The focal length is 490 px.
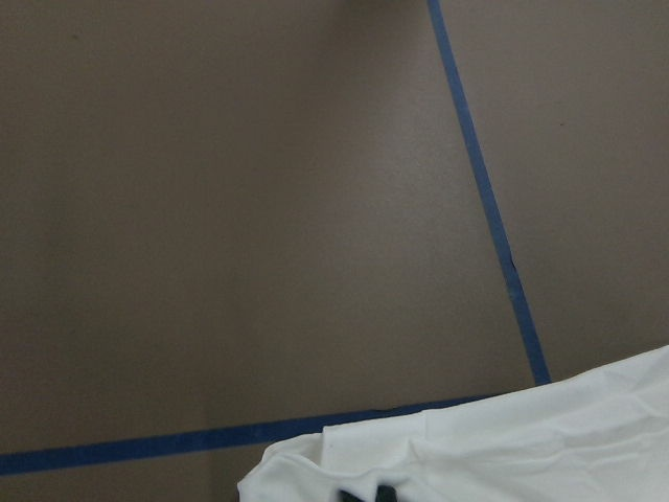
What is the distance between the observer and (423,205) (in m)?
0.327

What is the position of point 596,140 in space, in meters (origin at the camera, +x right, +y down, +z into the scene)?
(0.194, -0.084, 0.360)

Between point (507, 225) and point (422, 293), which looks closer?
point (422, 293)

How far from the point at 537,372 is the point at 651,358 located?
7.1cm

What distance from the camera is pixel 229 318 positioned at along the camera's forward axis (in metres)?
0.286

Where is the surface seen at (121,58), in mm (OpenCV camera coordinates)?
(-154, -142, 352)

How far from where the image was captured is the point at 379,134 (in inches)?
13.60

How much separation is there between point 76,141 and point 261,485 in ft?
0.809

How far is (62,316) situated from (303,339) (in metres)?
0.139

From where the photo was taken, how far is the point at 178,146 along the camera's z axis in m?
0.328

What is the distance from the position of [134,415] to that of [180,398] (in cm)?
2.5

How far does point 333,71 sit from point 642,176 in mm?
238

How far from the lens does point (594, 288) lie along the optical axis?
31.4 cm

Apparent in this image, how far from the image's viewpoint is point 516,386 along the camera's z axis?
28.2 centimetres

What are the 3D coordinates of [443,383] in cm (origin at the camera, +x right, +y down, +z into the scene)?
(6.3, 7.4, 28.0)

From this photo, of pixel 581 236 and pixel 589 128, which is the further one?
pixel 589 128

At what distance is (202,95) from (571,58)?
291 millimetres

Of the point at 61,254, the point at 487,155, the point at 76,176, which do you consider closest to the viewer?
the point at 61,254

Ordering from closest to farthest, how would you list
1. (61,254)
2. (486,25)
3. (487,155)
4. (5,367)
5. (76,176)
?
(5,367) < (61,254) < (76,176) < (487,155) < (486,25)

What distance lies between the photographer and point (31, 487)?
0.244m

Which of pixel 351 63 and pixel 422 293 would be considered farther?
pixel 351 63

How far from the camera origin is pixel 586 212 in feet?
1.101

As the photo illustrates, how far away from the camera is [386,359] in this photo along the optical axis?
0.930 feet
